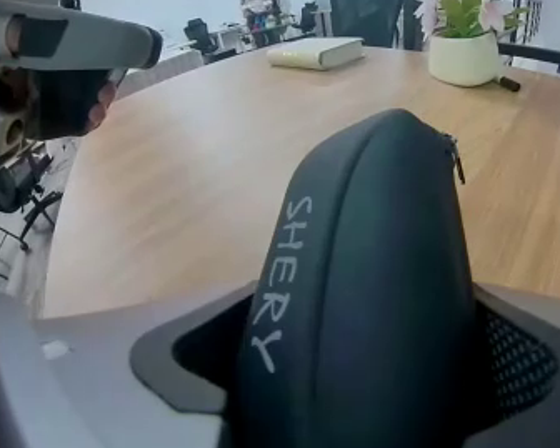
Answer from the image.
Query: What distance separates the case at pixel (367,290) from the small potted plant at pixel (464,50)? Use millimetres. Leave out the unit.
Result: 406
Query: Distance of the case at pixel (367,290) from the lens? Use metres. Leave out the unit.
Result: 0.069
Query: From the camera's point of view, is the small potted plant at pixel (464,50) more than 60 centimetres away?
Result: No
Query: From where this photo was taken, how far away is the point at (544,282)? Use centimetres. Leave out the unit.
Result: 9.9
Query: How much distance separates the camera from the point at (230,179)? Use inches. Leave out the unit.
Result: 10.4
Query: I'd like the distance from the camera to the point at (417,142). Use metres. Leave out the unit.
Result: 0.083
